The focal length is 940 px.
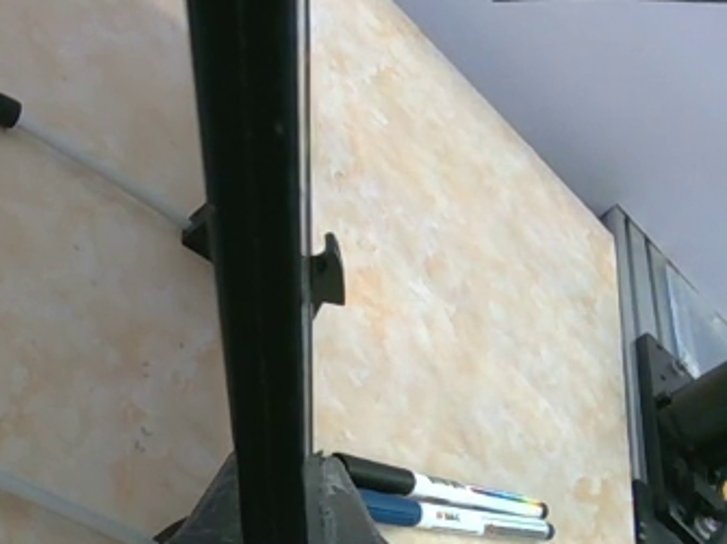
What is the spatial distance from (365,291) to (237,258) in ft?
1.282

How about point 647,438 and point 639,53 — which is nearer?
point 647,438

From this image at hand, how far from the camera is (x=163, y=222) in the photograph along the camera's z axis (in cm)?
36.9

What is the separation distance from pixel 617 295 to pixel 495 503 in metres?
0.376

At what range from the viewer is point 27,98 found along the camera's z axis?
1.159 feet

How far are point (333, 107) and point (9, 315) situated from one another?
0.315 meters

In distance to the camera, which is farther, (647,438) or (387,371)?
(647,438)

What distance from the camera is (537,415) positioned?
518 millimetres

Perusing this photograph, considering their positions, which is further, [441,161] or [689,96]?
[689,96]

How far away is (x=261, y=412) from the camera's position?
81mm

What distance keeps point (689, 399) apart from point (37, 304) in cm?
45.9

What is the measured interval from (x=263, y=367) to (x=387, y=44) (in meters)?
0.654

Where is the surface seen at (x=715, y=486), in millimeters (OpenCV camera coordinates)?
(226, 140, 616)

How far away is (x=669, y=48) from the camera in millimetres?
836

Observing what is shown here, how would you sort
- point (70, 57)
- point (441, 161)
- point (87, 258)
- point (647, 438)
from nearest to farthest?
point (87, 258) → point (70, 57) → point (647, 438) → point (441, 161)

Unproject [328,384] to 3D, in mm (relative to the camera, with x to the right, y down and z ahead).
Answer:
(-15, 47, 389)

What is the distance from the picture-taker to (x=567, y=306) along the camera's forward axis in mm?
653

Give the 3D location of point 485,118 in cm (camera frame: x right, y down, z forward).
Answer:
(9.4, -12.0, 76.7)

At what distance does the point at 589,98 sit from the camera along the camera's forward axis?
2.841 feet

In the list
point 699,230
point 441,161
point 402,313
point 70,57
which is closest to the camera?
point 70,57

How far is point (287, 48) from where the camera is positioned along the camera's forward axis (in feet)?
0.205

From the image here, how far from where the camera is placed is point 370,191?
1.743 ft

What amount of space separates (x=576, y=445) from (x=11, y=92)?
1.156ft
